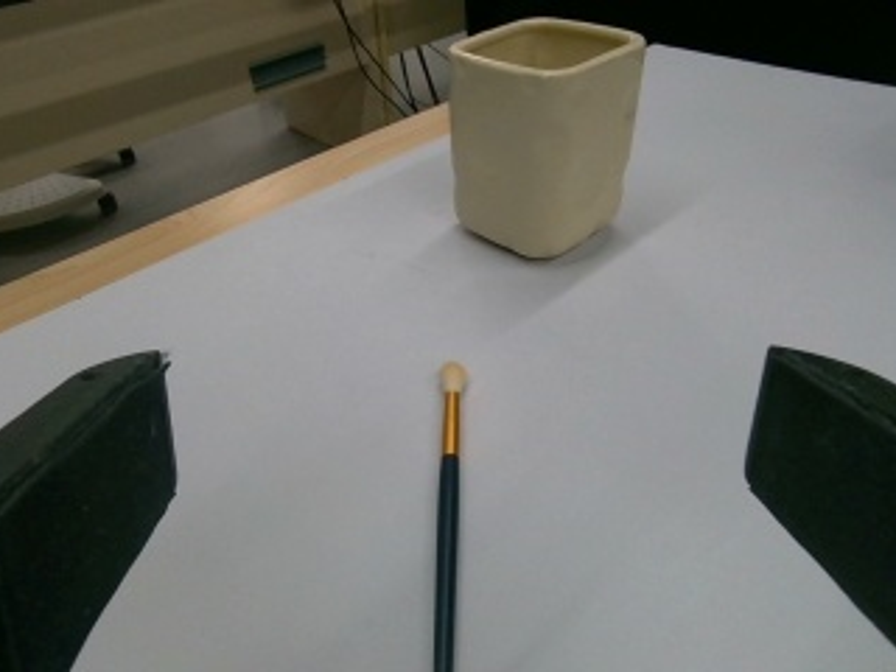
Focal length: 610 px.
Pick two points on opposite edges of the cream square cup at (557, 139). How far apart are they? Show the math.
True size ≈ 9.8 cm
Opposite edges: (453, 125), (630, 150)
Size in the image = sqrt((630 - 453)^2 + (150 - 125)^2) = 179 px
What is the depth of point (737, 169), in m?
0.412
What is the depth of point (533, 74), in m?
0.281
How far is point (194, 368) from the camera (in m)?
0.311
